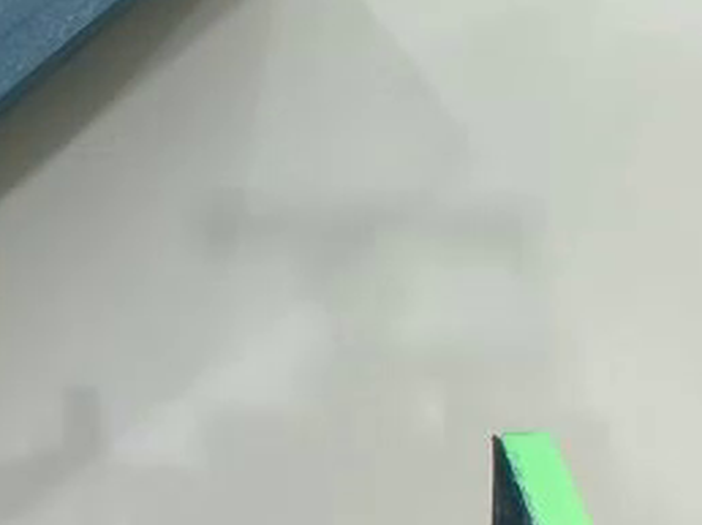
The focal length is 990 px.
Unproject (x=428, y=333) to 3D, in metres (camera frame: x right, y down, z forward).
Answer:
(0.019, 0.018, 0.244)

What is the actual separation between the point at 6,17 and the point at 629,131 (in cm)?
15.3

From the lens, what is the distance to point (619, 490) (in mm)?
242

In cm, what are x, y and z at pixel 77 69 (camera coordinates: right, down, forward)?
(-7.1, -5.1, 24.8)

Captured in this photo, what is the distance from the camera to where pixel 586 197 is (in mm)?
244

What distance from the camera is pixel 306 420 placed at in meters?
0.244

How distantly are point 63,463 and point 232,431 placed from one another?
0.149ft

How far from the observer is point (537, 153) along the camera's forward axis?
245 mm

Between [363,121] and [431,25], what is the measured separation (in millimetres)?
30

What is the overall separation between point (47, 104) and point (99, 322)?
0.059 meters

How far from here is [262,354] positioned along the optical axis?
245mm

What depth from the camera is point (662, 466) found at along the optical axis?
242mm

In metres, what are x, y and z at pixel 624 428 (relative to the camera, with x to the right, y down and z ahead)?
(0.070, 0.042, 0.242)

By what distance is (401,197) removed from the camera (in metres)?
0.246

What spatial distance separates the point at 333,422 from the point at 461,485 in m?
0.036

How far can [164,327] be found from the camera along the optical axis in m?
0.246

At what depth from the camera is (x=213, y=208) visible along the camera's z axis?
247 millimetres

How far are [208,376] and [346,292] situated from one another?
0.133 feet
